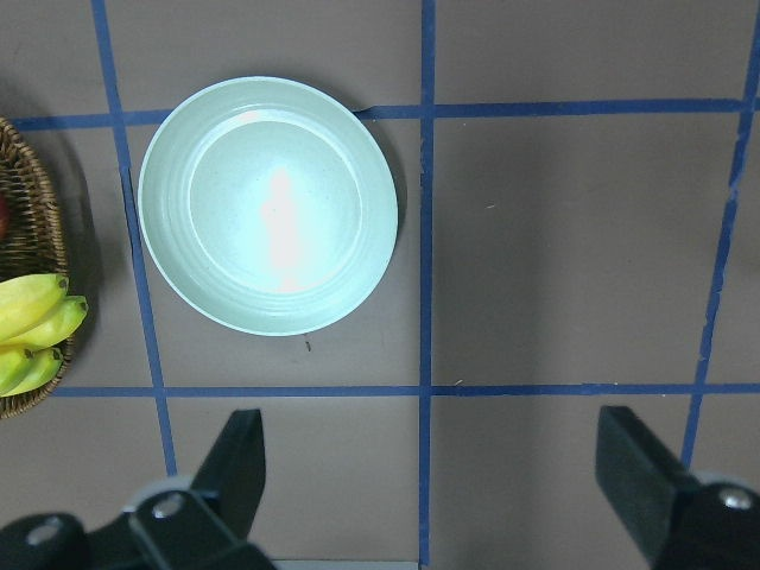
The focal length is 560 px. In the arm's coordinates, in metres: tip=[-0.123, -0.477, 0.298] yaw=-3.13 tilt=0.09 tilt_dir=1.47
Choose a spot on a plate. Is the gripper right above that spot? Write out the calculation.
Plate: at (267, 208)
Going straight down, the gripper lands at: (415, 224)
Error right in the picture ≈ -0.116 m
Error up in the picture ≈ 0.016 m
Picture right, in the arm's axes = (cos(yaw), sin(yaw)) = (cos(-3.13), sin(-3.13)) = (-1.000, -0.012)
Picture up, in the arm's axes = (-sin(yaw), cos(yaw)) = (0.012, -1.000)
Move = error right × picture right + error up × picture up = -0.116 × (-1.000, -0.012) + 0.016 × (0.012, -1.000) = (0.116, -0.015) m
Goal = tip + move = (-0.123, -0.477) + (0.116, -0.015) = (-0.007, -0.492) m
Length of the move = √(0.116² + (-0.015)²) = 0.117 m
Lined up (within 0.02 m)? 0.117 ≥ 0.02, so no
